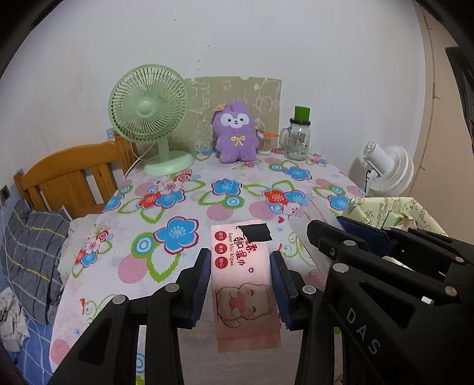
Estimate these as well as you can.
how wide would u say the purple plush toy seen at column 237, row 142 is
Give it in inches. My estimate is 4.9 in.
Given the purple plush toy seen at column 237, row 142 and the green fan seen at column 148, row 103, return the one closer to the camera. the green fan
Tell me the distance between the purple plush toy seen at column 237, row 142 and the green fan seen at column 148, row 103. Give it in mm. Around 291 mm, point to point.
